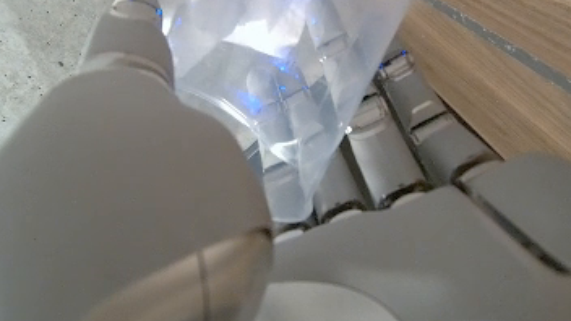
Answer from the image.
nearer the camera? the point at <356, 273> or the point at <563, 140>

The point at <356, 273>

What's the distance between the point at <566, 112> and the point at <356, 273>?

30.4 centimetres

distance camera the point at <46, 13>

70.5 centimetres

